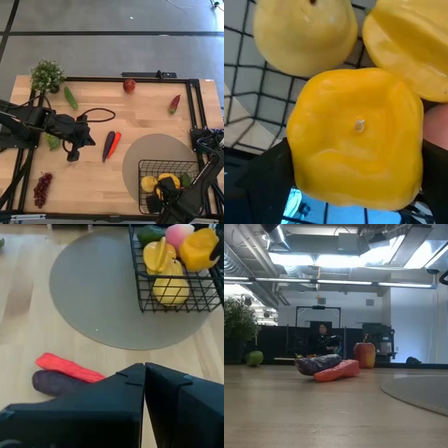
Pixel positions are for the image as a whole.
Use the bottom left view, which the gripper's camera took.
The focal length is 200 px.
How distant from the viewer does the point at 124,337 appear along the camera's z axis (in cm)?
40.2

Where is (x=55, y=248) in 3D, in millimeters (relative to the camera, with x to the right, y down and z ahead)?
(-143, -223, 525)

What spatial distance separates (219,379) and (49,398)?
308 millimetres

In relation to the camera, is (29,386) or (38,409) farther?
(29,386)

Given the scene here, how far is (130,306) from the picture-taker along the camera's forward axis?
1.448 feet

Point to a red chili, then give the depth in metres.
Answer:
(68,366), 0.345 metres

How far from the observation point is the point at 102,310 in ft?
1.421

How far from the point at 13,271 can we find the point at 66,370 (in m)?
0.290

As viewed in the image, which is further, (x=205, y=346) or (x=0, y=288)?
(x=0, y=288)

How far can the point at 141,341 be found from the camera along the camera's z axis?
0.399 meters

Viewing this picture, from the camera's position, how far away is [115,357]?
1.252 ft

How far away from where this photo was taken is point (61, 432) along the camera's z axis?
0.039m

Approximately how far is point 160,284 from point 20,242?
375 millimetres

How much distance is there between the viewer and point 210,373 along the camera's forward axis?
14.53 inches

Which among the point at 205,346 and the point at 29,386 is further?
the point at 205,346

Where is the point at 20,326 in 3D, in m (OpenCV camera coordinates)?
(-0.179, -0.018, 0.408)

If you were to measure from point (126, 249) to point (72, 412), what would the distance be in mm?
554

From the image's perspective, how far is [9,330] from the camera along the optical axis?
1.323 ft
